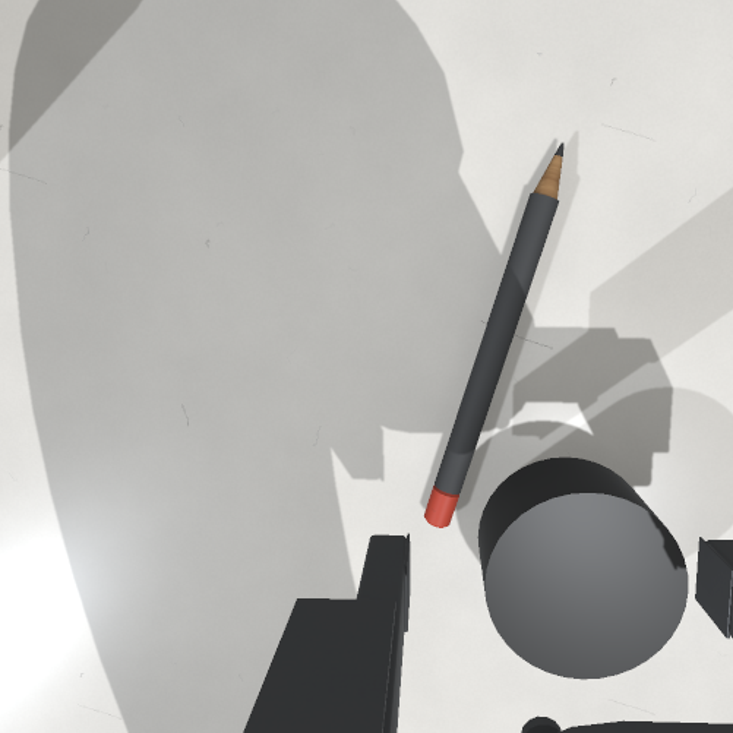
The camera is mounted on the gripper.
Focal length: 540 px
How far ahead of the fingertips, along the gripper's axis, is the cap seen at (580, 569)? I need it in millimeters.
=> 8 millimeters.
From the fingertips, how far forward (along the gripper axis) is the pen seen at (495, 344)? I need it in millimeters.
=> 27 millimeters.
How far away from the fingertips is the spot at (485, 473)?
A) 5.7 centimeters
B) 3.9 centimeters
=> B
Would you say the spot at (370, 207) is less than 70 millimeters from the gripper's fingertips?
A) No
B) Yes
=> A
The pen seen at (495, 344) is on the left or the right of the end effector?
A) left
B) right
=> A
